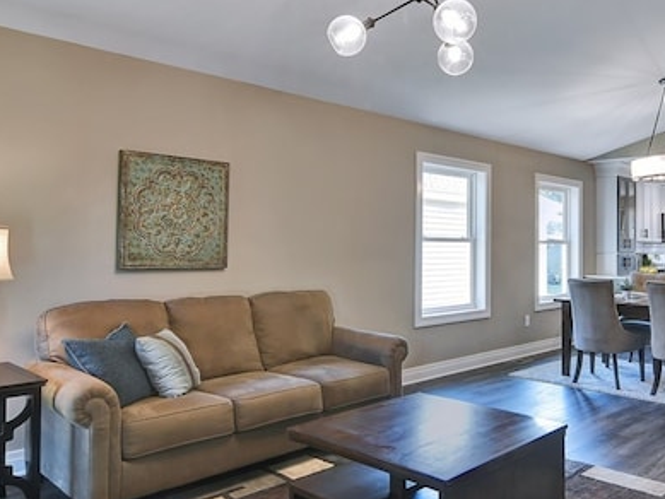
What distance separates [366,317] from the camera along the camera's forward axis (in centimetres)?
507

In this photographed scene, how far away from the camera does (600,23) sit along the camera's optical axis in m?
4.05

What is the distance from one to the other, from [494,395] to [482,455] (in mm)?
2782

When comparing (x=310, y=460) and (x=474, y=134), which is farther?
(x=474, y=134)

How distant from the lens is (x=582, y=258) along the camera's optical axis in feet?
24.2

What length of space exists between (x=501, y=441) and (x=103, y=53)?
3.09m

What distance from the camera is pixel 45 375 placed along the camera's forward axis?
3.07m

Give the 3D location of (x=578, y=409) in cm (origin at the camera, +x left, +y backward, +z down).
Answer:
(-191, -445, 124)

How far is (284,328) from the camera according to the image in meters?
4.15

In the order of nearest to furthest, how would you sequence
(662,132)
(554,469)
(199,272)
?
(554,469), (199,272), (662,132)

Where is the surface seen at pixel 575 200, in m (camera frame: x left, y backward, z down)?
(-3.16, -7.37, -0.63)

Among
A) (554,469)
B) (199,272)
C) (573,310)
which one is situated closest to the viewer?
(554,469)

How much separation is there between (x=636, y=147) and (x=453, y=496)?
6.51 meters

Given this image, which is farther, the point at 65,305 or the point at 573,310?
the point at 573,310

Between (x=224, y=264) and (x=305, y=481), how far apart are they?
1.86 m

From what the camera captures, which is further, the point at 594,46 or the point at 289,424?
the point at 594,46

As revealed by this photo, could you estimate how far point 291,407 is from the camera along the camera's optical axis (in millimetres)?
3346

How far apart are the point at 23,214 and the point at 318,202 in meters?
2.02

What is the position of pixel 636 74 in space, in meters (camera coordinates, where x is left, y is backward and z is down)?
(-2.78, -5.06, -1.60)

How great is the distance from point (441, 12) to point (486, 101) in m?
3.25

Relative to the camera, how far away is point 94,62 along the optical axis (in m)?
3.63

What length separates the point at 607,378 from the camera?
213 inches

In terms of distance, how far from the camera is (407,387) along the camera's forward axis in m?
5.17
